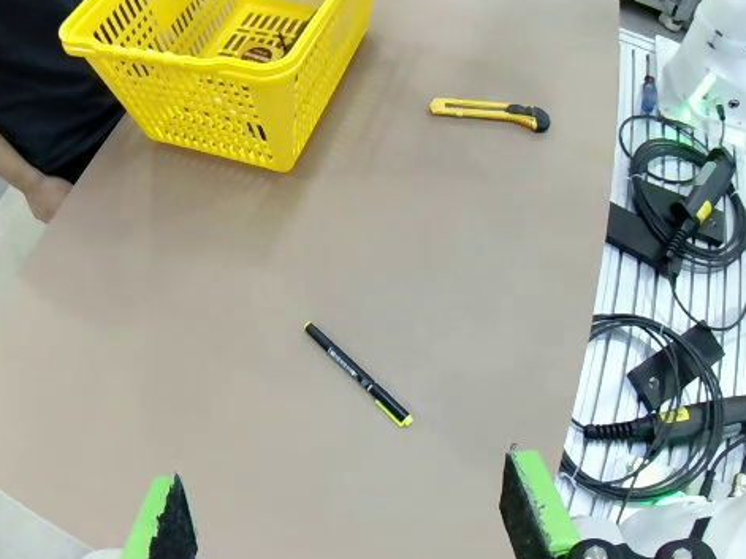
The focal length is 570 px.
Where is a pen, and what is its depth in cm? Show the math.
Pixel: (376, 390)
Edge pixels: (306, 323), (408, 425)
Size in the image = √((408 − 306)² + (425 − 323)²) = 144 px
Real size ≈ 13.4 cm
Depth = focal length × real size ÷ size in the image = 570 × 13.4 ÷ 144 = 53.0 cm
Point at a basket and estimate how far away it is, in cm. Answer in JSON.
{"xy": [175, 26], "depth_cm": 63.5}
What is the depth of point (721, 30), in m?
0.66
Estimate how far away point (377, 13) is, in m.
0.74
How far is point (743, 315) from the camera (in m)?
0.65
